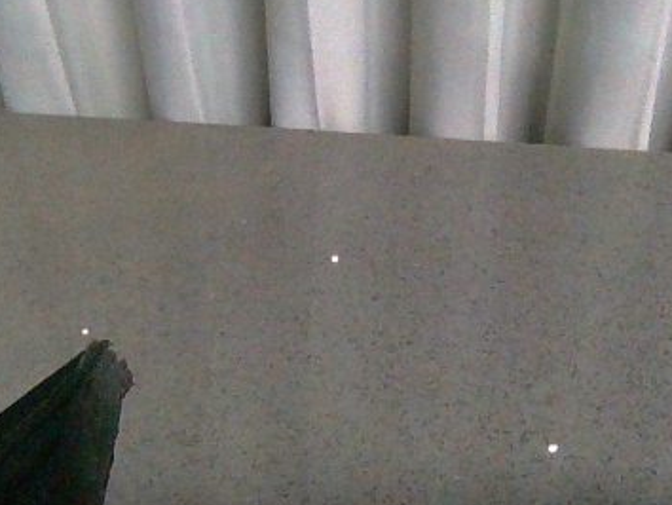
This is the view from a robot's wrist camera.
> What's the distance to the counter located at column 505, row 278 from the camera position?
about 0.526 m
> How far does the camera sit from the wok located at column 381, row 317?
I don't see the wok anywhere in the frame.
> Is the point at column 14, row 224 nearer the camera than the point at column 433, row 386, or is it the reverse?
the point at column 433, row 386
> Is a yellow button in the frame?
nope
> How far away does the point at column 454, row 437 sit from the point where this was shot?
about 0.407 m
